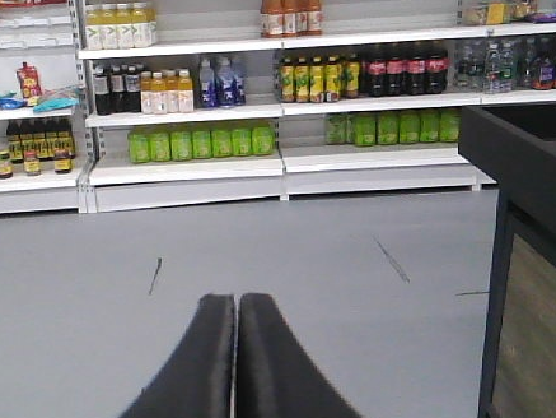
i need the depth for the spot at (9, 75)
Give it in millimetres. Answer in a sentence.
The camera is separated from the spot at (9, 75) by 2911 millimetres.
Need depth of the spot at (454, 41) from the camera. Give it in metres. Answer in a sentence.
The spot at (454, 41) lies at roughly 3.03 metres from the camera.
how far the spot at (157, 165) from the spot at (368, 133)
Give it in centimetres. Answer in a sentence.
The actual distance between the spot at (157, 165) and the spot at (368, 133) is close to 102 centimetres.
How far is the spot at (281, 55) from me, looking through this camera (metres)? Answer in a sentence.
Relative to the camera, the spot at (281, 55) sits at a depth of 2.95 metres.
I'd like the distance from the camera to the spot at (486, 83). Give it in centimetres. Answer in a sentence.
The distance from the camera to the spot at (486, 83) is 292 centimetres.
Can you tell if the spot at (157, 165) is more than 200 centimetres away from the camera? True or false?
true
